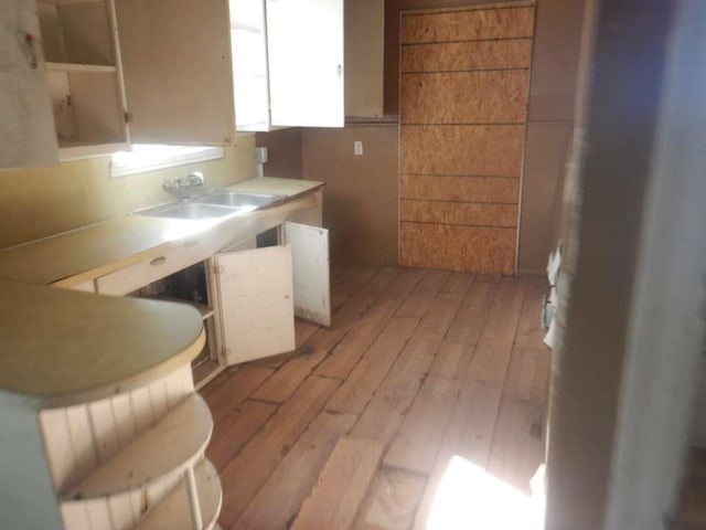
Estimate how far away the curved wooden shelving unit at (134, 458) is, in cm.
139.2
